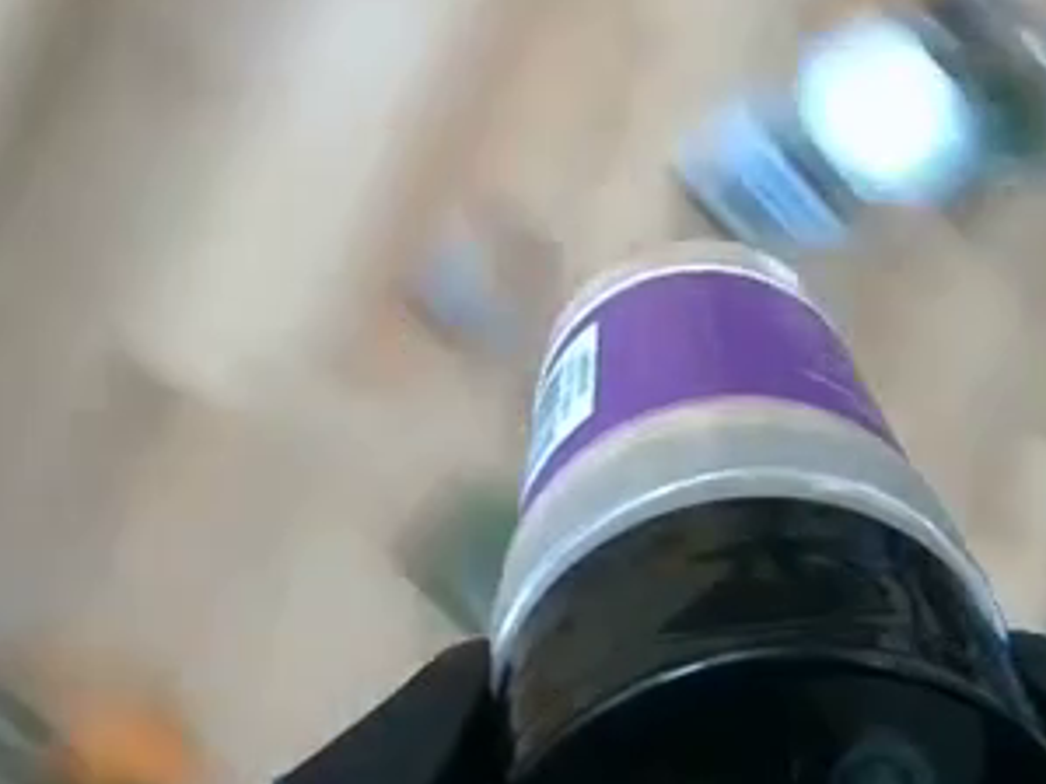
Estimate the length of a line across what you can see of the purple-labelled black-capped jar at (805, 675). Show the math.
Real size ≈ 3.8 cm
Edge pixels: (498, 675), (1012, 675)
Size in pixels = 1012 − 498 = 514 px
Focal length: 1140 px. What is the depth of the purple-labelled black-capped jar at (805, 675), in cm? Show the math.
Distance from the camera = focal length × real size ÷ size in pixels = 1140 × 3.8 ÷ 514 = 8.4 cm
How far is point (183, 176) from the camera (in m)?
0.36
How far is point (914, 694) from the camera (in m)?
0.07
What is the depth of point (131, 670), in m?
0.37
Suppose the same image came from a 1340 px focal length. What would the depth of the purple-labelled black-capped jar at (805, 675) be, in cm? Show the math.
Distance from the camera = focal length × real size ÷ size in pixels = 1340 × 3.8 ÷ 514 = 9.9 cm
